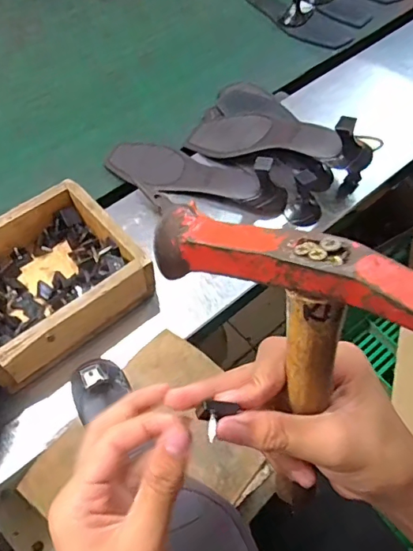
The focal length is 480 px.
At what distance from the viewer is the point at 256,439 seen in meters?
0.243

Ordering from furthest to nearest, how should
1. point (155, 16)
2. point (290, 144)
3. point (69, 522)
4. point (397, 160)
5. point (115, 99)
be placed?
point (155, 16) → point (115, 99) → point (397, 160) → point (290, 144) → point (69, 522)

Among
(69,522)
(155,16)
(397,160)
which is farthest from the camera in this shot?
(155,16)

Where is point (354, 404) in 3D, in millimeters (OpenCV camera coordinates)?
(78, 68, 254)

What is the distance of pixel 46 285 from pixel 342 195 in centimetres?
37.7

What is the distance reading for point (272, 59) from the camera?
2.593 feet

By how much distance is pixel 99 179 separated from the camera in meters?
0.633

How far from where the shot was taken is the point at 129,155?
0.637 meters

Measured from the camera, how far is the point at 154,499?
0.824 feet

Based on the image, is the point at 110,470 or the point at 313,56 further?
the point at 313,56

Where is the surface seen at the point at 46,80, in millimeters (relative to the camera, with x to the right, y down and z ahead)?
(-246, -301, 752)

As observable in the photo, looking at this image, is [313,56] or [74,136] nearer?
[74,136]

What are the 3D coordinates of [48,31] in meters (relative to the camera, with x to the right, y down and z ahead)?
(-0.261, -0.403, 0.807)

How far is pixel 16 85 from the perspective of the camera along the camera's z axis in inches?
29.25

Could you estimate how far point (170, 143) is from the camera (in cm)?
67.7

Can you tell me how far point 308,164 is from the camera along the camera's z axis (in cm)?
61.0

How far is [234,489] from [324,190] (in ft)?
1.249

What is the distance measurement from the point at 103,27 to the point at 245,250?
757 millimetres

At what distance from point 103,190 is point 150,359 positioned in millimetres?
266

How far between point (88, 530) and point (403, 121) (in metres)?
0.658

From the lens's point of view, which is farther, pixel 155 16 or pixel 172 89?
pixel 155 16

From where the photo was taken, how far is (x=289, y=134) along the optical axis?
1.942 ft

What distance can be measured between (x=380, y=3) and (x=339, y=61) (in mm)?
212
